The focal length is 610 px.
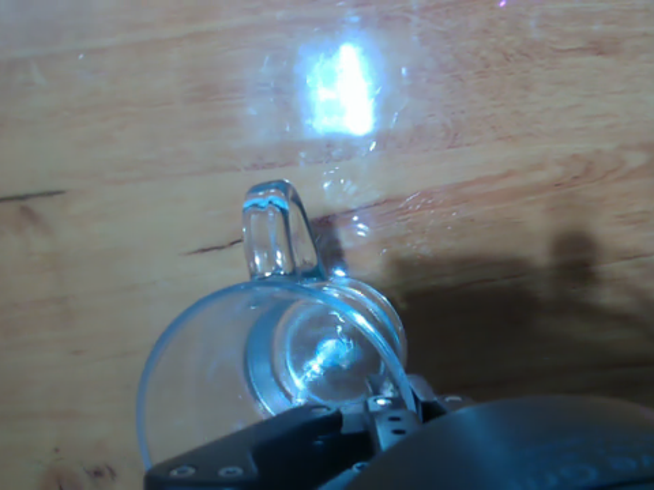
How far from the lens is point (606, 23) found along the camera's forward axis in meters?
0.435

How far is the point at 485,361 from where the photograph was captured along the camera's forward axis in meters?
0.470

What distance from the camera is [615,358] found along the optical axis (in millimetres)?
465

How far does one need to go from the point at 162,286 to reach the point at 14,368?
0.474 feet

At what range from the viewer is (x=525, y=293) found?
18.19 inches

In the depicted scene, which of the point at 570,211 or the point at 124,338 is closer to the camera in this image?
the point at 570,211

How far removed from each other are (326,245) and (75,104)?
0.719ft

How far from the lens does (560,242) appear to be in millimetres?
456

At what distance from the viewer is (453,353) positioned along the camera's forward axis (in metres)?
0.471

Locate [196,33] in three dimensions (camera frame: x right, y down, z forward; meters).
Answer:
(-0.096, -0.156, 0.450)

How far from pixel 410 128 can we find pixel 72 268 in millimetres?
283

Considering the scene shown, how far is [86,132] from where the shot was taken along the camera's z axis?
0.464m

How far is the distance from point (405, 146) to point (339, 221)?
72 millimetres

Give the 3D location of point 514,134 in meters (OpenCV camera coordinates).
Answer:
(0.133, -0.079, 0.448)

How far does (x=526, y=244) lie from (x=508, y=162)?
0.061 m

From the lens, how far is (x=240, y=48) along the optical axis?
450 millimetres

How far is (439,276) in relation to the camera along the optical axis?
46.4 cm

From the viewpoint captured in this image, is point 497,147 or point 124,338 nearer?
point 497,147

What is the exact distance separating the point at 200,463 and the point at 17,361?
448 millimetres

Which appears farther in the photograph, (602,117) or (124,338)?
(124,338)

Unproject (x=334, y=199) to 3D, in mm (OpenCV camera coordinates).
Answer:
(6, -34, 461)
